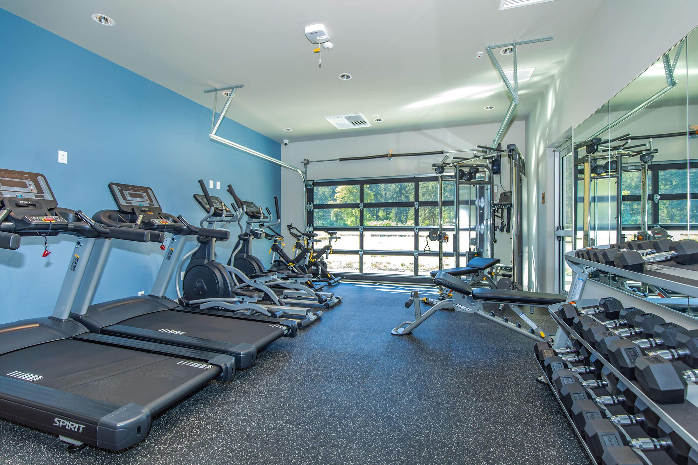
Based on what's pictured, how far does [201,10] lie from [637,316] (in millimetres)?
3782

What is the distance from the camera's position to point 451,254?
19.8 ft

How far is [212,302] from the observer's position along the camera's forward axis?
3.75 m

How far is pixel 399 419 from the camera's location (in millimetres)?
1846

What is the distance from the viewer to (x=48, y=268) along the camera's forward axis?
309 cm

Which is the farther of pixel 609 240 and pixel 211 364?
pixel 609 240

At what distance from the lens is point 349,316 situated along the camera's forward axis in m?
3.95

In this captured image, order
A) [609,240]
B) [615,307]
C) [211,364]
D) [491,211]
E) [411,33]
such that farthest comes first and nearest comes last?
[491,211], [411,33], [609,240], [211,364], [615,307]

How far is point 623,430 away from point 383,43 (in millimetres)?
3517

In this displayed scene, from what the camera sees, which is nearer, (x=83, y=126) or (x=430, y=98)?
(x=83, y=126)

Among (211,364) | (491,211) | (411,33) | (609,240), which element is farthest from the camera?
(491,211)

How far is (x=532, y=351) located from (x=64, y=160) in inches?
191

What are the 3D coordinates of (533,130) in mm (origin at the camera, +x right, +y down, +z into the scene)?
(2964, -1635, 5117)

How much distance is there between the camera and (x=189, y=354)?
7.40 feet

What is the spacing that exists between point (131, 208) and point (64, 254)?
2.41 ft

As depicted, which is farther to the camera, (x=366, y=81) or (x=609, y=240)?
(x=366, y=81)

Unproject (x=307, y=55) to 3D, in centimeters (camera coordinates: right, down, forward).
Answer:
(-46, -198, 356)

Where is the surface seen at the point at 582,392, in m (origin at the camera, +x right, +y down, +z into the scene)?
(1.19, 0.81, 1.62)

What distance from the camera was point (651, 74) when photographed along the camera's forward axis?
206cm

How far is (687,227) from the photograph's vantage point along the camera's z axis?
1.69 metres

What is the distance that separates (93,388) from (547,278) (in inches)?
198

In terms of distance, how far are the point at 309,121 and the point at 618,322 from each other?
17.4 ft

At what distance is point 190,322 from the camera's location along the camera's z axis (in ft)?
10.1
